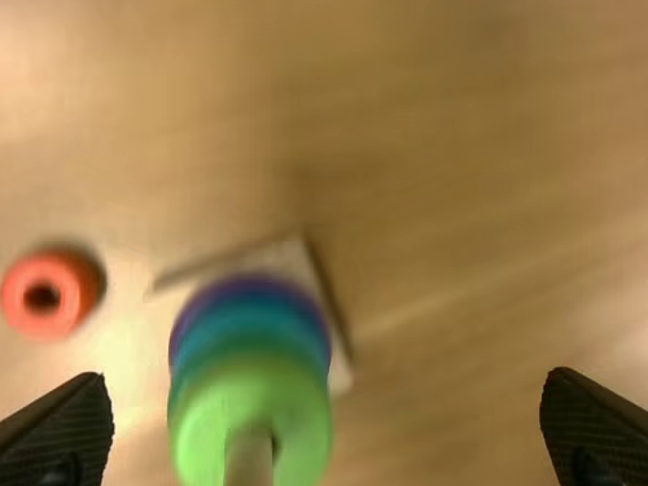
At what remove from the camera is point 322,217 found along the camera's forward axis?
0.273m

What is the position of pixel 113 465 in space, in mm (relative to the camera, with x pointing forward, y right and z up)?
(278, -115, -121)

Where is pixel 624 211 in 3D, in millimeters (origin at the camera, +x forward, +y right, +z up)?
(298, 177, 18)

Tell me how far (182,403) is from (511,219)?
0.687ft

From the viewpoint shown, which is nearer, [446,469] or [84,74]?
[84,74]

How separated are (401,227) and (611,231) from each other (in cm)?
12.8

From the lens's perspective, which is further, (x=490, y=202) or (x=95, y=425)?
(x=490, y=202)

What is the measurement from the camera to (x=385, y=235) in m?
0.280

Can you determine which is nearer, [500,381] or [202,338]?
[202,338]

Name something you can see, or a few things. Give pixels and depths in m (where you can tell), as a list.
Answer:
- peg (246, 480): 0.128 m
- purple ring (243, 285)
- orange ring (17, 302)

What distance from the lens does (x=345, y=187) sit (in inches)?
10.71

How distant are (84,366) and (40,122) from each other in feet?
0.418

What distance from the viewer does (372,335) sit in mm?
288

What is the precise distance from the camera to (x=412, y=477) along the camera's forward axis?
305 millimetres

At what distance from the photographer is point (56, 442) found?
6.8 centimetres

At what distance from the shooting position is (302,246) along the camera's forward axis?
25.6cm

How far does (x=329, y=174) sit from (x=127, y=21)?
12.7cm

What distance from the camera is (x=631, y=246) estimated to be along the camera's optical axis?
0.303m
